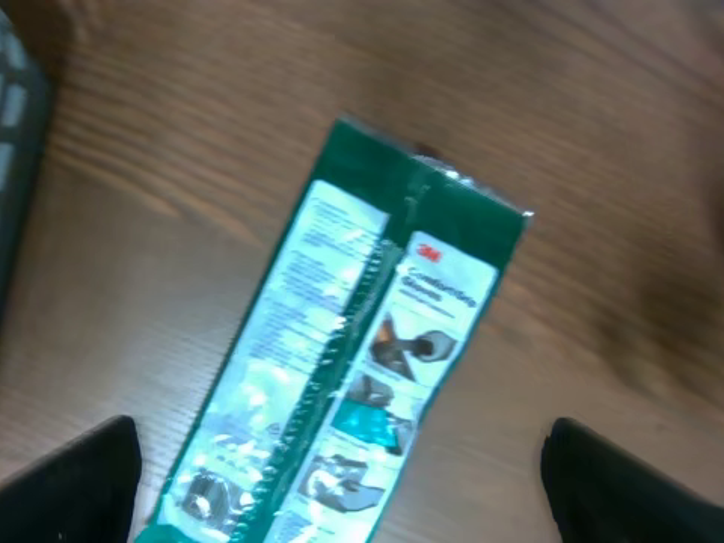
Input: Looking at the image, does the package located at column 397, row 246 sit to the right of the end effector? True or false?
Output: true
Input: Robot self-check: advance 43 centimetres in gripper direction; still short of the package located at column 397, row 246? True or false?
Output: false
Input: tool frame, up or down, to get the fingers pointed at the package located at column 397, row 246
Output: down
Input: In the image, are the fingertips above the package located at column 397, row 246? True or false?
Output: false
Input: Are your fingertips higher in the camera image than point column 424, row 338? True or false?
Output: false
